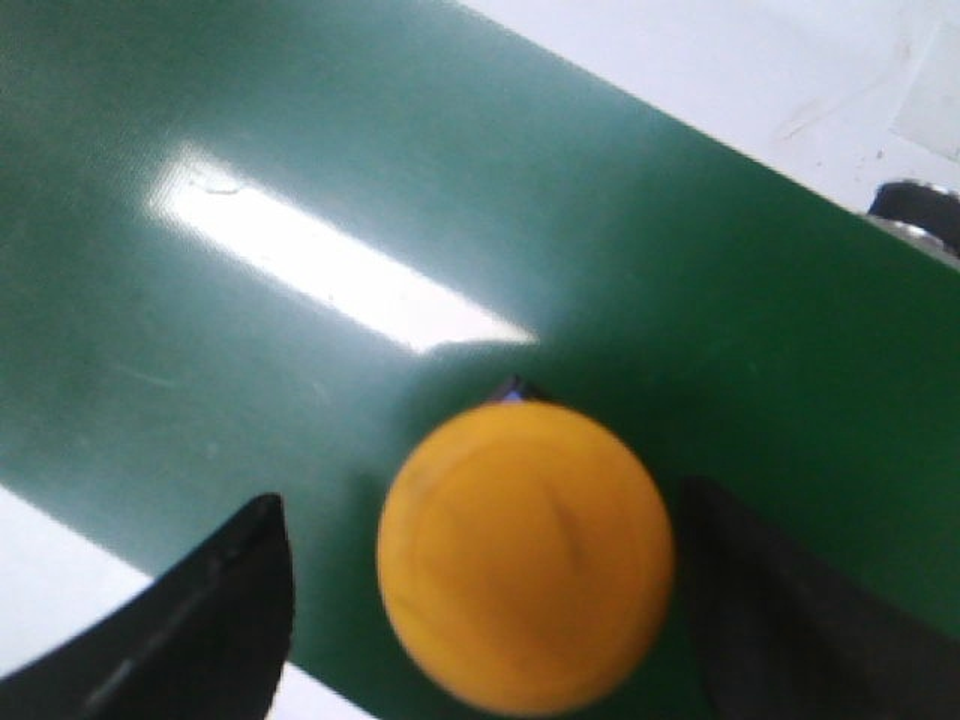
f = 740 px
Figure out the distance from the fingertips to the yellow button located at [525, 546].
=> roughly 0.6 inches
